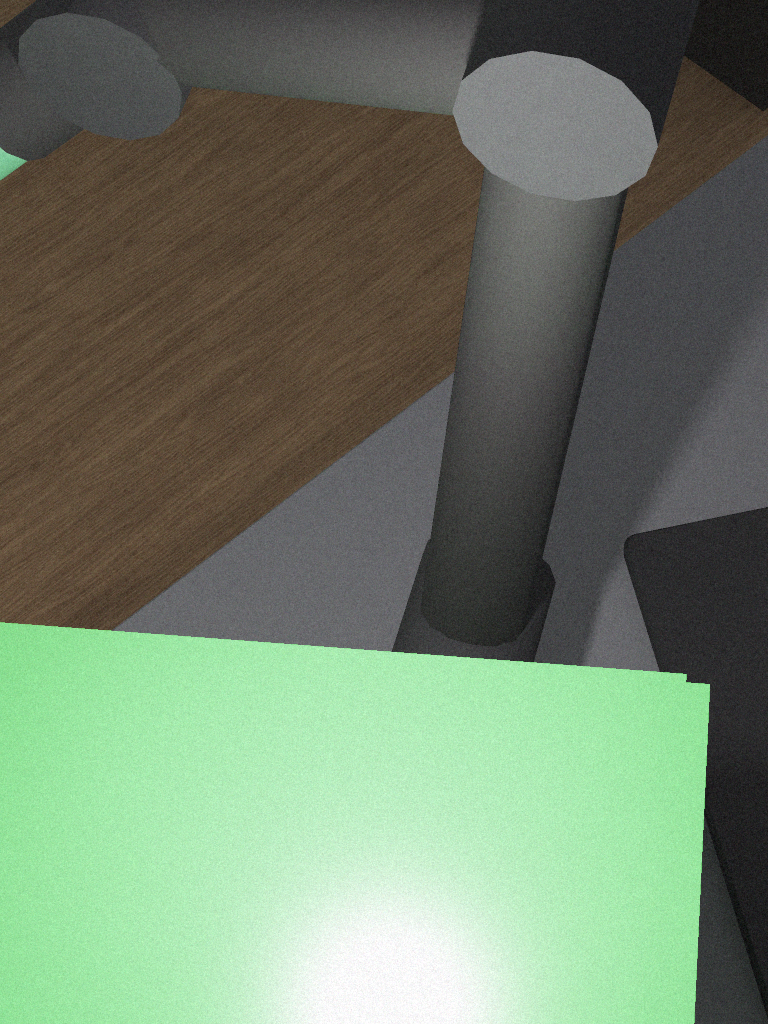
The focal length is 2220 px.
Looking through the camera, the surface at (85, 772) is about 739 millimetres away.
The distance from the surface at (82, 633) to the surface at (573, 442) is 573 millimetres.
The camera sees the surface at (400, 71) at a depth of 723 millimetres.
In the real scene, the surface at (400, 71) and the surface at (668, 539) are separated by 561 millimetres, point to point.
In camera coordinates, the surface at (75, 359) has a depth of 2430 millimetres.
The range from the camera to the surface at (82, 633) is 769 millimetres.
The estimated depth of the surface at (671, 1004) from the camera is 682 millimetres.
